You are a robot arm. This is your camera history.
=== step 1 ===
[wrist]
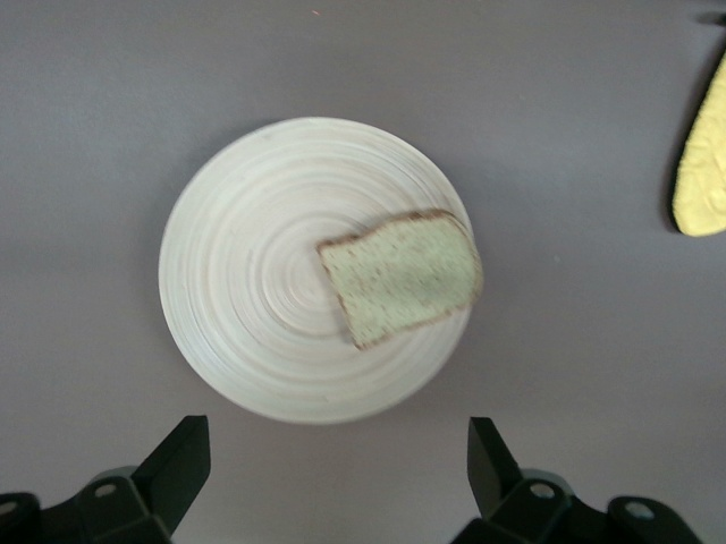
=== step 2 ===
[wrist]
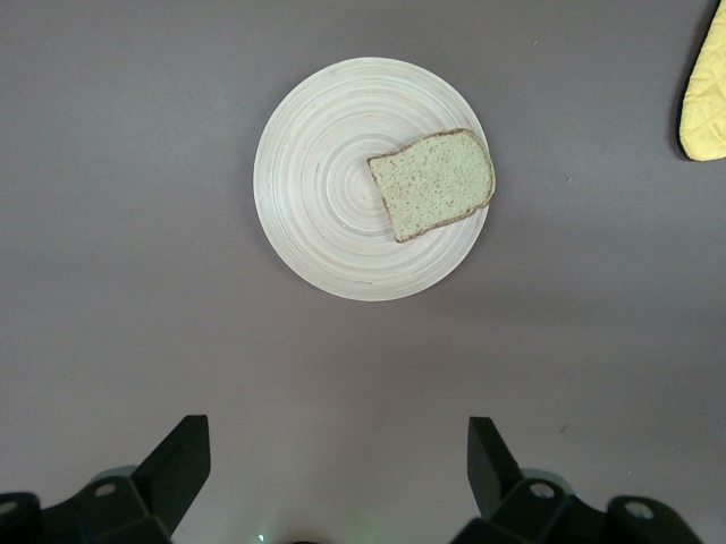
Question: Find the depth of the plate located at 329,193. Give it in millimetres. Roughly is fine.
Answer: I'd say 585 mm.

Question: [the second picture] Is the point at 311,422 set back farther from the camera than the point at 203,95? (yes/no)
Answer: yes

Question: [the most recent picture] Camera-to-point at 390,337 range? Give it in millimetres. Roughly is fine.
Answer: That's 645 mm.

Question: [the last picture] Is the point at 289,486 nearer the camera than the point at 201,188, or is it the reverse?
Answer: That would be the point at 201,188.

